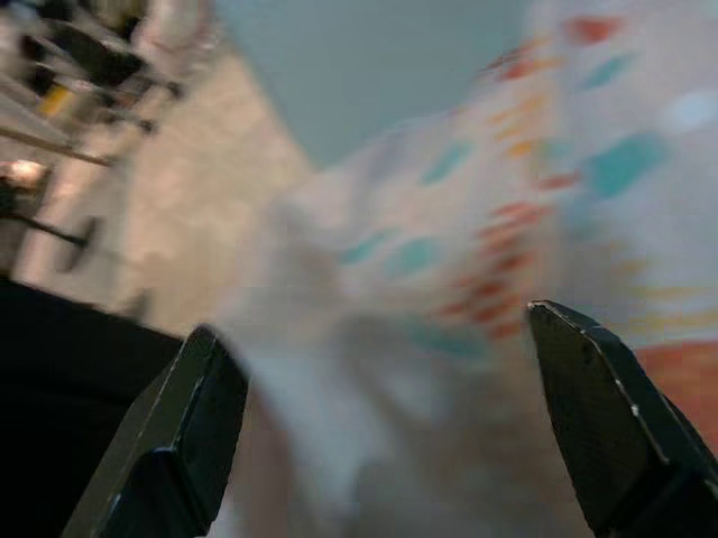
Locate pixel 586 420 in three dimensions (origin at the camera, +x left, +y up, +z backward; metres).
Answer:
(-0.040, -0.028, -0.083)

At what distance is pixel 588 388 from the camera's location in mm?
82

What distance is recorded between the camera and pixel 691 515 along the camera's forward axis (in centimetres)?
6.5

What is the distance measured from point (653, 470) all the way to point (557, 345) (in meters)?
0.032

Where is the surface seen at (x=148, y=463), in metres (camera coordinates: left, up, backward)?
(0.031, -0.028, -0.065)

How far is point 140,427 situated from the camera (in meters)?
0.069

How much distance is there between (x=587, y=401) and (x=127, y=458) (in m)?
0.076

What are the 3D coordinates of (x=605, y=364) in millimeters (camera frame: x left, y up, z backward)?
(-40, -17, -77)

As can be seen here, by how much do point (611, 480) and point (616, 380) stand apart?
0.016 m

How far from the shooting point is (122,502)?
61 mm

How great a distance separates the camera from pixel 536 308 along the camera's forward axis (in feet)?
0.342

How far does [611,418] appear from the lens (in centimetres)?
7.5

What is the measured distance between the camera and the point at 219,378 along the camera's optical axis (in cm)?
8.2

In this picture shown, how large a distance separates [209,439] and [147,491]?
13 millimetres

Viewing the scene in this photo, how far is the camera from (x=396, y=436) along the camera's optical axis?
107 mm

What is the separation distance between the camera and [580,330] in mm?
86

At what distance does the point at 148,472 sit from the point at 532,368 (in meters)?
0.083
